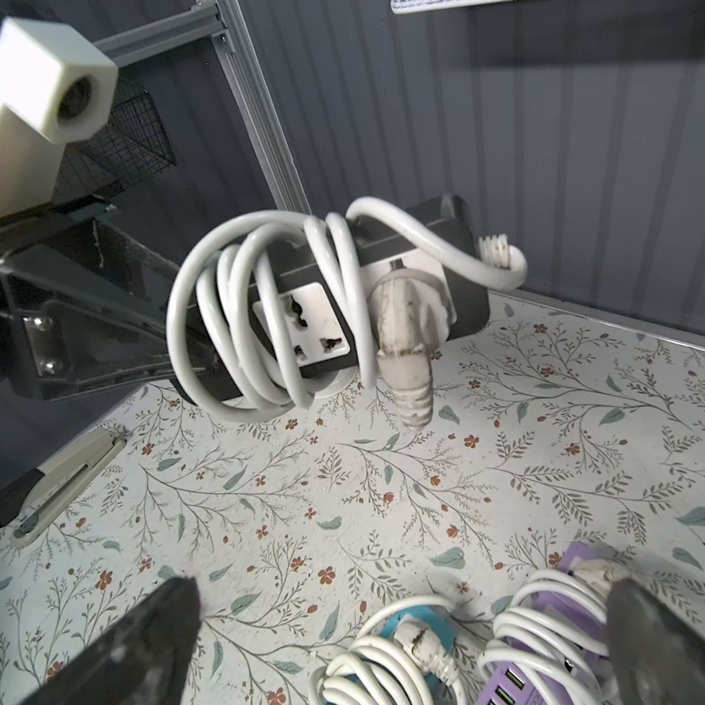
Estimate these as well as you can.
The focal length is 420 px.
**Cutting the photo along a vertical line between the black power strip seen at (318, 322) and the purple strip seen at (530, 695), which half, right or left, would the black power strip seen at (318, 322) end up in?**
left

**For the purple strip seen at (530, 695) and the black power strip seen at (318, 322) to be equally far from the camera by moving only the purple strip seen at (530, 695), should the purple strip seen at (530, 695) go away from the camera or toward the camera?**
toward the camera

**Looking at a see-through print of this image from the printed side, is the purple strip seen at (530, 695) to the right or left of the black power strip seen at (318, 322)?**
right

